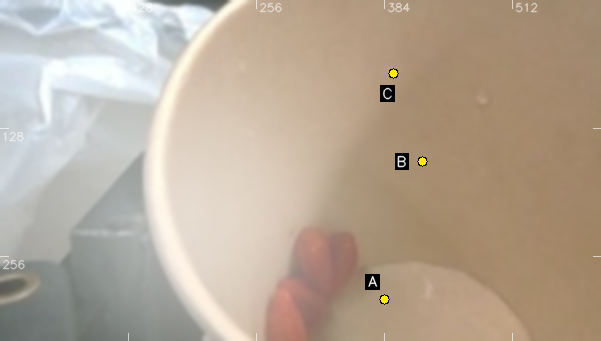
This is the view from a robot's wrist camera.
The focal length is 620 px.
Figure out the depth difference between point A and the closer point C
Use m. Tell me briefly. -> About 0.040m further away.
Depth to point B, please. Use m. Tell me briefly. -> Maybe 0.136m.
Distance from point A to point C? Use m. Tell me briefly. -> Around 0.064m.
